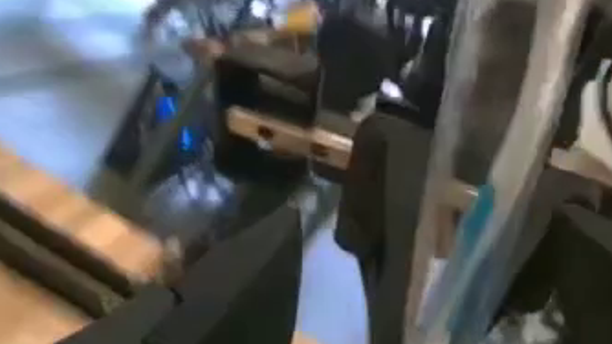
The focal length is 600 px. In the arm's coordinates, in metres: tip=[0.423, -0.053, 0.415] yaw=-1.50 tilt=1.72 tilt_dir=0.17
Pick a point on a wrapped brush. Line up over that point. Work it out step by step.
Wrapped brush: pixel (513, 83)
Going straight down, the gripper lands at: (434, 227)
Gap right in the image ≈ -0.004 m
Gap up in the image ≈ -0.005 m, after correcting for the viewing angle (in raw pixels, the point is above the landing spot)
Image right, in the arm's axes = (cos(yaw), sin(yaw)) = (cos(-1.50), sin(-1.50)) = (0.071, -0.997)
Image up, in the arm's axes = (-sin(yaw), cos(yaw)) = (0.997, 0.071)
Move = gap right * image right + gap up * image up = -0.004 * (0.071, -0.997) + (-0.005) * (0.997, 0.071) = (-0.005, 0.004) m
Goal = tip + move = (0.423, -0.053) + (-0.005, 0.004) = (0.418, -0.049) m
Length of the move = sqrt((-0.005)^2 + 0.004^2) = 0.006 m
Lined up before moving (within 0.02 m)? 0.006 < 0.02, so yes
